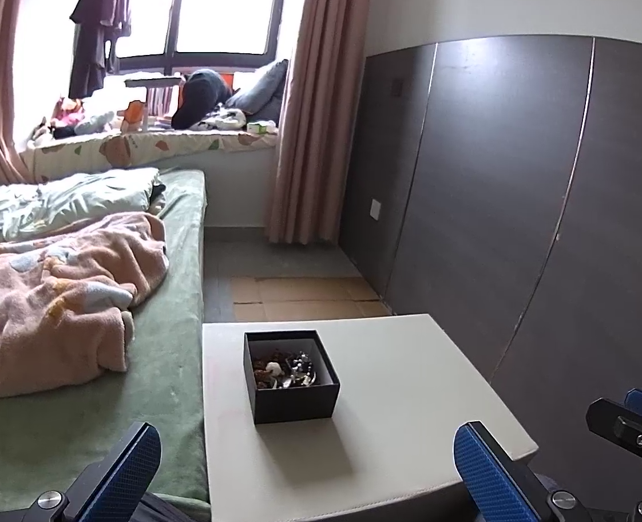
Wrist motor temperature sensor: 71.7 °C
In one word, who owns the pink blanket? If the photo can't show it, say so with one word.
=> Unknown
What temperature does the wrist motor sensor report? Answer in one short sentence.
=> The wrist motor sensor reports 71.7 °C.
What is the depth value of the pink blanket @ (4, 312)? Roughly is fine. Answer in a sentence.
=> I'd say 37 centimetres.
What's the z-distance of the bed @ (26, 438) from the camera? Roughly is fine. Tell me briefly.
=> Maybe 27 centimetres.
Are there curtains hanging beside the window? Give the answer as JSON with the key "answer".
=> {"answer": "yes"}
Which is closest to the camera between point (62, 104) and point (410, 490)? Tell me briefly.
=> Point (410, 490), I think.
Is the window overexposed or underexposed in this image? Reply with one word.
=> Overexposed
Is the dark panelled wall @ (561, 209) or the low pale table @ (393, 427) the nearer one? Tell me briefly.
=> Going with the low pale table.
